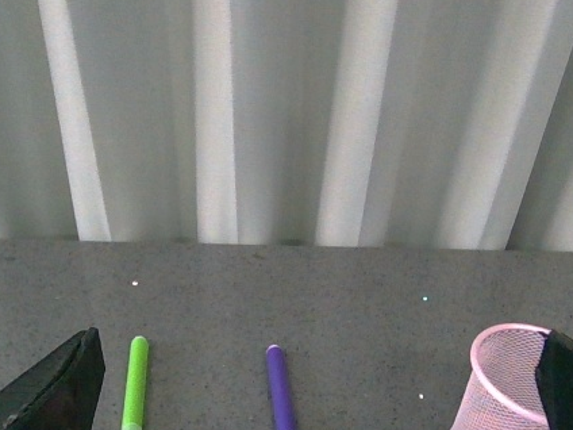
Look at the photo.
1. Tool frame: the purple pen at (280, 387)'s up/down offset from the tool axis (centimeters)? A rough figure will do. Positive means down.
+26
